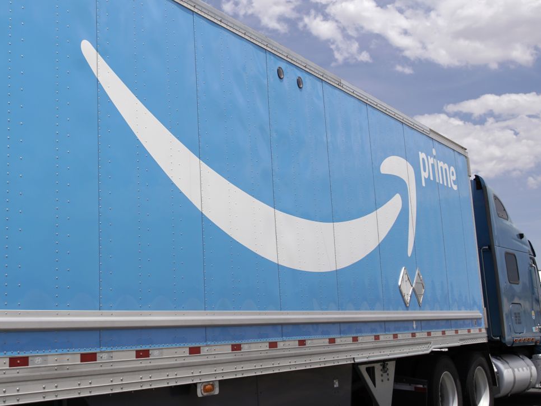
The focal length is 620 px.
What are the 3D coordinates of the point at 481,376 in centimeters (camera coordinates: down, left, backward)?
(272, -330, -976)

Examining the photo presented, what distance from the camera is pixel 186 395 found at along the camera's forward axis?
4.69 meters

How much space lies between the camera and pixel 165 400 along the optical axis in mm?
4505

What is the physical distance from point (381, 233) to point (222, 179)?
2992 millimetres

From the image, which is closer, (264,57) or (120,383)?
(120,383)

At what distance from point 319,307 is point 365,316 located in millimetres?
929

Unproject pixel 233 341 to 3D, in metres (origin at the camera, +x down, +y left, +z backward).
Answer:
(1.12, 0.30, -4.97)

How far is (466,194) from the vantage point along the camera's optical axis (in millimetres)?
10329

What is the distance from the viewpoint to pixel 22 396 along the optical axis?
3348 mm

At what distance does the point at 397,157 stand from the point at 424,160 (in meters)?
0.97

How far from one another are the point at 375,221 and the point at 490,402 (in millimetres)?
4245

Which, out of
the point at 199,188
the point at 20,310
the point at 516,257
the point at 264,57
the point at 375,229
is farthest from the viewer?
the point at 516,257

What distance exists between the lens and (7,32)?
357 cm

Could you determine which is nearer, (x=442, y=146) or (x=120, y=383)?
(x=120, y=383)

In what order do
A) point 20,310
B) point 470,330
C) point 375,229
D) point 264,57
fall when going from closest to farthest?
1. point 20,310
2. point 264,57
3. point 375,229
4. point 470,330

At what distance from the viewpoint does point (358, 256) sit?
22.8 ft

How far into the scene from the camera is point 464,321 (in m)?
9.32

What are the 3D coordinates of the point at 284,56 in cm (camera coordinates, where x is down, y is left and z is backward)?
(-150, -15, -630)

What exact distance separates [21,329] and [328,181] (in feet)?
12.9

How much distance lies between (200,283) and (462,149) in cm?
719

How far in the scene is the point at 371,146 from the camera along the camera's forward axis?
766 centimetres

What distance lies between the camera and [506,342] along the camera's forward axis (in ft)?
34.1
